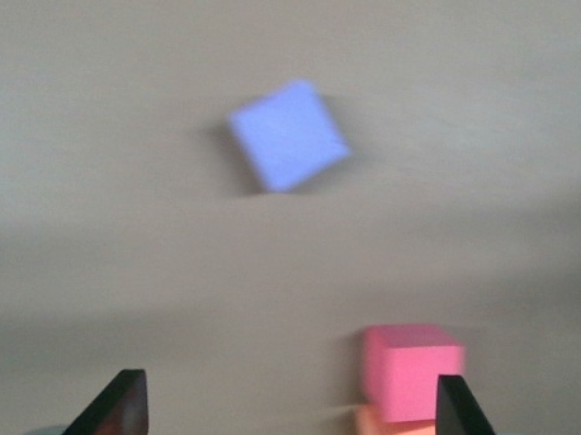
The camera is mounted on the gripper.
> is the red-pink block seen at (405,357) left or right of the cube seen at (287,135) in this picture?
right
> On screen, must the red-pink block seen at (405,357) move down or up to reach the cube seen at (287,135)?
up
